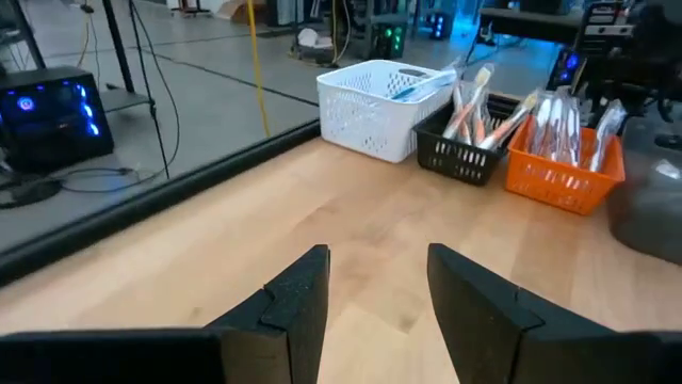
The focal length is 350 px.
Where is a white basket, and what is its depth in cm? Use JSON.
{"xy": [368, 122], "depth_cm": 43.3}
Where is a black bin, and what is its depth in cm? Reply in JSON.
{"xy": [463, 161], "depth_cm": 40.8}
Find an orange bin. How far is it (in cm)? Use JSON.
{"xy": [569, 187], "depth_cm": 36.9}
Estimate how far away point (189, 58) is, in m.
4.17
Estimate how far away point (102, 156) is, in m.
2.08
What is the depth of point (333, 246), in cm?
31.1
